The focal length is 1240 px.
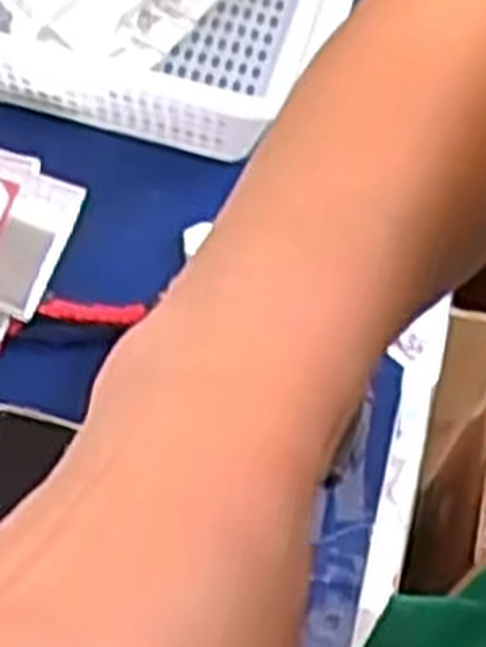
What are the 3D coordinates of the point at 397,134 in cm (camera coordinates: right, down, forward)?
(3.8, -4.6, 30.5)

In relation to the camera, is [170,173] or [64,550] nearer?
[64,550]

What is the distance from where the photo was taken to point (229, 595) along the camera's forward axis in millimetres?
215

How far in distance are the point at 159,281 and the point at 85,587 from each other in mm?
631

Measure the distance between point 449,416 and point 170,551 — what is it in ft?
3.069

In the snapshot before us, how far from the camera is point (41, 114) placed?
873 millimetres

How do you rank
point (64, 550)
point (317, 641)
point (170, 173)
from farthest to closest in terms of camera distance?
point (170, 173) > point (317, 641) > point (64, 550)

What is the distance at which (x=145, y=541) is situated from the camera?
0.215 meters

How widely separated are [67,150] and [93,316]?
5.37 inches

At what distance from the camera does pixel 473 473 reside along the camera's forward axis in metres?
1.394

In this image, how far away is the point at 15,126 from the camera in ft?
2.846

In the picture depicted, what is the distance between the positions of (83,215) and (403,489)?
284 millimetres

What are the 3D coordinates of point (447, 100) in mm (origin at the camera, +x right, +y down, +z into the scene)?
(51, -56, 309)

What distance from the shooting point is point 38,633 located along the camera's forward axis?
19.9cm

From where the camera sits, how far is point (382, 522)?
2.471 feet

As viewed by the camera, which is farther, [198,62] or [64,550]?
[198,62]

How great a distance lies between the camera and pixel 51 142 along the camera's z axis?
86.1 cm

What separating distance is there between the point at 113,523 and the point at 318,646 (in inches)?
20.03

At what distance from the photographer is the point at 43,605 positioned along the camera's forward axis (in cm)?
20.5

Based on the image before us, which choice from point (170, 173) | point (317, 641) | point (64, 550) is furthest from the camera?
point (170, 173)

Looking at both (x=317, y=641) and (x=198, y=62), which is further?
(x=198, y=62)

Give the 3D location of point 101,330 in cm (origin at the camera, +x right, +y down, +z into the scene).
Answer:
(-9.0, 0.4, 78.4)

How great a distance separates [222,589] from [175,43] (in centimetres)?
75.0
